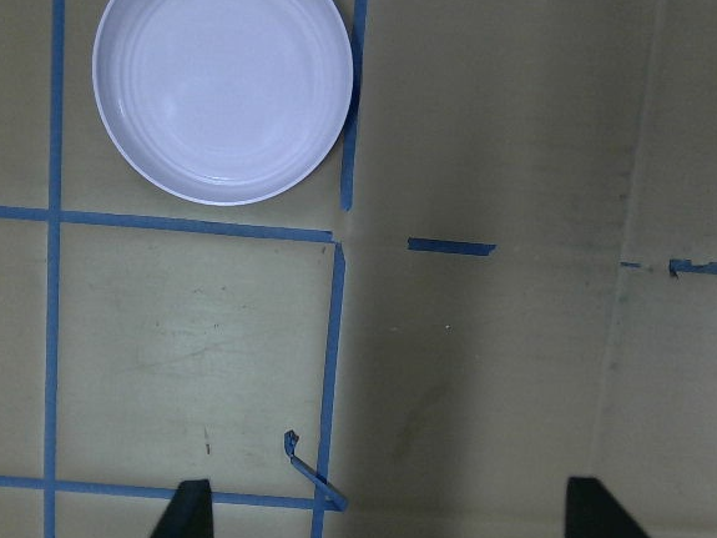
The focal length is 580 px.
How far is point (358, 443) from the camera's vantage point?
0.510 m

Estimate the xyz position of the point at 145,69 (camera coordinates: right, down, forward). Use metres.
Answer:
(-0.169, -0.158, 0.456)

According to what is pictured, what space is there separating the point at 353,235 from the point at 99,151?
8.66 inches

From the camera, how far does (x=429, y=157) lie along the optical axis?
477mm

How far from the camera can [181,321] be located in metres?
0.491

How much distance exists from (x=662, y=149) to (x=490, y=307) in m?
0.192

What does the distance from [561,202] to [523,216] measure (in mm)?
34

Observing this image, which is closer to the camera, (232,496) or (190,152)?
(190,152)

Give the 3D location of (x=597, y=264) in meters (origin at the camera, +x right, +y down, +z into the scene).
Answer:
(0.203, -0.004, 0.493)

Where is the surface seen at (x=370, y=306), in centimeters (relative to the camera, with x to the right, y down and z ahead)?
(1.1, 3.2, 49.3)

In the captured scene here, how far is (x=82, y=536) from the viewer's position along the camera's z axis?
0.515 m

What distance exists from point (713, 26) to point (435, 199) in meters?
0.262

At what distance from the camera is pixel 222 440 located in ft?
1.661

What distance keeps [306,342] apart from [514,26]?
0.310 meters

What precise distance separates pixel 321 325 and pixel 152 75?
244mm

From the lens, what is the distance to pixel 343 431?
0.508 metres

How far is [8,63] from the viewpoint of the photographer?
460 millimetres

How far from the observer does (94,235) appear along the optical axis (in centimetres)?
48.0

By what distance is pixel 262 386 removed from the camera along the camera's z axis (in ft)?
1.643

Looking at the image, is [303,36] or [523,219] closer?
[303,36]
